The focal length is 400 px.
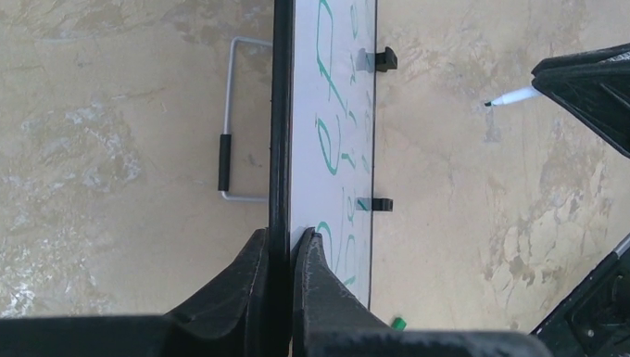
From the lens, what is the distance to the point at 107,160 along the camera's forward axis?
334 millimetres

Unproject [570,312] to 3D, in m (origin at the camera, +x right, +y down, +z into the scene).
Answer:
(0.337, 0.177, 0.528)

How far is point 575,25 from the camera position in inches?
21.51

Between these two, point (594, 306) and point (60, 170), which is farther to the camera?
point (594, 306)

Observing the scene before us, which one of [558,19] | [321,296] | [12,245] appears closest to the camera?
[321,296]

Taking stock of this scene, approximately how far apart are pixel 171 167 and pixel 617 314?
588 mm

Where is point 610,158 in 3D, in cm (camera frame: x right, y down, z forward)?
(42.1, -2.9, 56.9)

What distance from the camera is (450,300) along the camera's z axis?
46.6 cm

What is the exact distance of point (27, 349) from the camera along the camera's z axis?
32 millimetres

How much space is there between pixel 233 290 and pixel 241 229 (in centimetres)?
29.2

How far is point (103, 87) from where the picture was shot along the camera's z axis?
13.12 inches

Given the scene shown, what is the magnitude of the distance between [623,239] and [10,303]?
739 millimetres

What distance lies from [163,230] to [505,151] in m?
0.408

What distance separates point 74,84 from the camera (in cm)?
32.5

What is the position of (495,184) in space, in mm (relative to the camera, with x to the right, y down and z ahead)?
(221, 7, 492)

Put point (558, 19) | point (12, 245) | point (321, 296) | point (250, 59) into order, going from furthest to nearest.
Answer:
1. point (558, 19)
2. point (250, 59)
3. point (12, 245)
4. point (321, 296)

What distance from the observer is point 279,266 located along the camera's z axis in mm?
116

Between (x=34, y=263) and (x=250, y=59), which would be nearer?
(x=34, y=263)

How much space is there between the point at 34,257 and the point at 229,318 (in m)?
0.322

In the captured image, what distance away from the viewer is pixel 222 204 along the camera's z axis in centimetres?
37.0

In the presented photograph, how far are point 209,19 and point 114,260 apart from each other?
0.232 m

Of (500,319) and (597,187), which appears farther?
(597,187)

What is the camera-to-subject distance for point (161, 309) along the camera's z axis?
0.350 m
